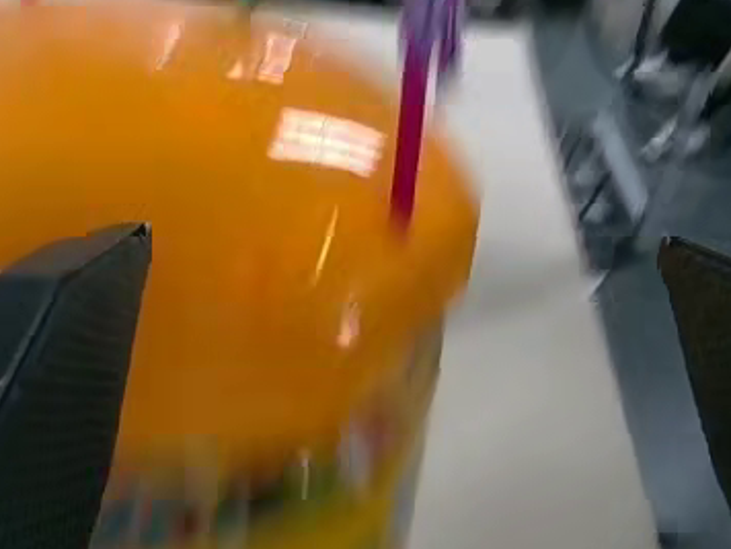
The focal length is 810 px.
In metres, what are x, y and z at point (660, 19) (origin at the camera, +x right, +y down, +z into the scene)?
(0.145, -0.126, 0.391)

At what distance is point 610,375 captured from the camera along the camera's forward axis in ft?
1.38

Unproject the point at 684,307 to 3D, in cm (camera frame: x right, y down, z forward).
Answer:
(4.0, 0.4, 10.2)

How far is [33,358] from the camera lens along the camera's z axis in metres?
0.07

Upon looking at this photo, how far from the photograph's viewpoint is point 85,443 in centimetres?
7.9

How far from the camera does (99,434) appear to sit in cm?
8.4

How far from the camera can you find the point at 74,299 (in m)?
0.07

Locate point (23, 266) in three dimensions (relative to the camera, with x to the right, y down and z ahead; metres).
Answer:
(-0.033, -0.001, 0.078)

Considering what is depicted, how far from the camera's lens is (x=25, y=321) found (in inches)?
2.70

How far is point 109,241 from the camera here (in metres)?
0.09

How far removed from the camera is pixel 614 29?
0.41 m

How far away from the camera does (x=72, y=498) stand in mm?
77
